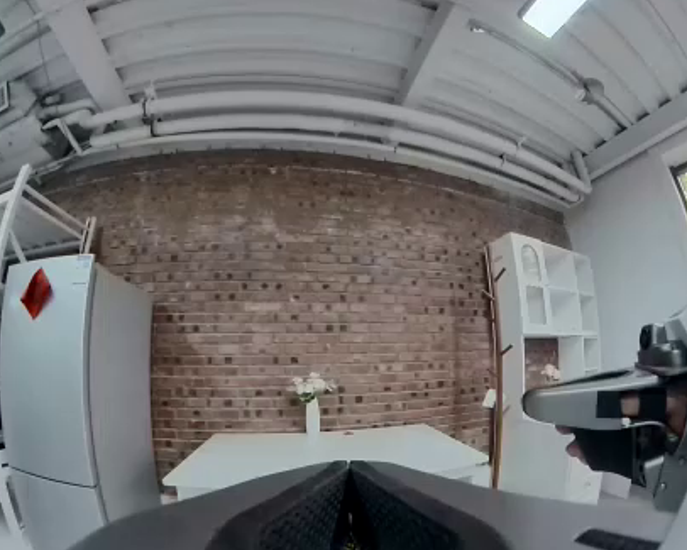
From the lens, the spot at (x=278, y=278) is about 1.45 m away.
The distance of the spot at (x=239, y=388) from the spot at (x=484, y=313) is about 1.67 m.
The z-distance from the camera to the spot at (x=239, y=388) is 1.22 m.
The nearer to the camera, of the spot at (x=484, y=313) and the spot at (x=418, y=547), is the spot at (x=418, y=547).
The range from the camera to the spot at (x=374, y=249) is 1.63 m.
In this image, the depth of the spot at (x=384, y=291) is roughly 1.55 m.
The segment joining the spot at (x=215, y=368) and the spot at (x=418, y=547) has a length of 1.44 m.
